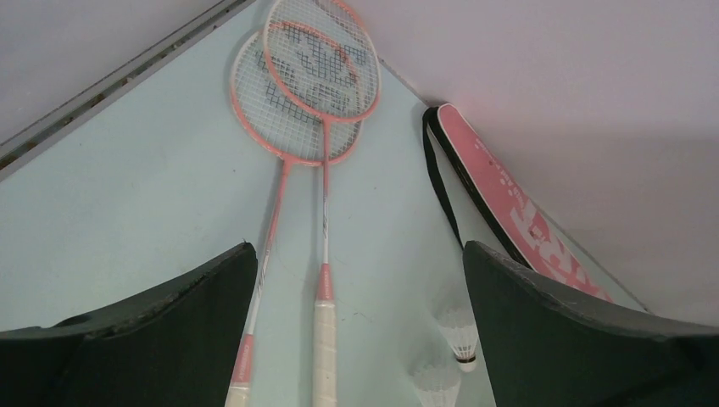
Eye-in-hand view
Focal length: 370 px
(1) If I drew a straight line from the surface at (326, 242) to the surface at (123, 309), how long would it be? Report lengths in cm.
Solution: It's about 37.7 cm.
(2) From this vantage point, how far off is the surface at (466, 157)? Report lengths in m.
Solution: It's 0.637 m away.
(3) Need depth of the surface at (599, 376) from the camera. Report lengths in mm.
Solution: The camera is 62 mm from the surface at (599, 376).
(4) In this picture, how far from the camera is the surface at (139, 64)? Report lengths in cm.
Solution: About 42.8 cm.
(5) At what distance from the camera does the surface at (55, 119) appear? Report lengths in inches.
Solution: 14.5 in or so.
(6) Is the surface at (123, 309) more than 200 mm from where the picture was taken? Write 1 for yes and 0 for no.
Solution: 0
